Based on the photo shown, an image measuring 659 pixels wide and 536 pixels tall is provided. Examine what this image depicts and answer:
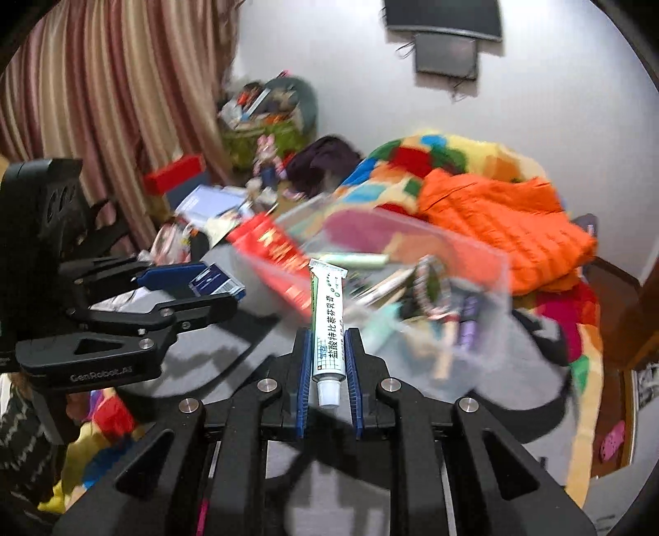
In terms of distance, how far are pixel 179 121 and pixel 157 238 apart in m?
1.269

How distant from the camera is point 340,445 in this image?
16.3 cm

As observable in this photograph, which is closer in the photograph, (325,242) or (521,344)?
(521,344)

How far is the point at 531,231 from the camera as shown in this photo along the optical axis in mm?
403

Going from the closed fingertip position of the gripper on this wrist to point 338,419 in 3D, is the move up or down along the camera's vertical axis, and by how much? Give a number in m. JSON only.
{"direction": "down", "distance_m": 0.081}

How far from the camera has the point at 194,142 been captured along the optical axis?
1530 millimetres

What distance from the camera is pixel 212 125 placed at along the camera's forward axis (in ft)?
5.116

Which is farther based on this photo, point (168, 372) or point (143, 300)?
point (143, 300)

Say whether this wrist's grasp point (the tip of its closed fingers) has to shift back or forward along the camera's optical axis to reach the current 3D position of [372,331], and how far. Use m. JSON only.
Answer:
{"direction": "forward", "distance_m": 0.057}

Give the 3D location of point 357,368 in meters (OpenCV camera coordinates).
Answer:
(0.012, 0.036, 0.090)

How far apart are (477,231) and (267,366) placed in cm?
49.3

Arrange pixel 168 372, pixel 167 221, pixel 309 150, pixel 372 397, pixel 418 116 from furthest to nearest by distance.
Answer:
pixel 418 116 → pixel 309 150 → pixel 167 221 → pixel 168 372 → pixel 372 397

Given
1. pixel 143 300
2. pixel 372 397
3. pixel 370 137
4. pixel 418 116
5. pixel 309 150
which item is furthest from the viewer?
pixel 370 137

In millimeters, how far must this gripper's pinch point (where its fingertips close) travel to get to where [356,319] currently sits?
64

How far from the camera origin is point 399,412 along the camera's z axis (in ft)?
0.212

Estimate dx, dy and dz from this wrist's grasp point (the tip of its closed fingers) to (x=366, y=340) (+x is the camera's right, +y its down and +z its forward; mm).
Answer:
(33, 18, 69)

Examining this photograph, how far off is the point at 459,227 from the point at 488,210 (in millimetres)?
94

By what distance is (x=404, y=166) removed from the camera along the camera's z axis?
0.768m

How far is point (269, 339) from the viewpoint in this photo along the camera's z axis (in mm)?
248

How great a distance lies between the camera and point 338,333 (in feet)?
0.391

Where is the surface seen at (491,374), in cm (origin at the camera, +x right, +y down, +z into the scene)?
(16.9, 10.1, 20.1)

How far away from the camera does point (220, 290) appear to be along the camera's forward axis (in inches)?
6.49

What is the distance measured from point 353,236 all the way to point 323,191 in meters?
0.753

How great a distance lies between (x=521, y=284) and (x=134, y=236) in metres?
2.057

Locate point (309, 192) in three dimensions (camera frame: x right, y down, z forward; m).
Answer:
(-0.061, -0.354, 1.075)

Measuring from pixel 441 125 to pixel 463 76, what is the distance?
1.315 ft
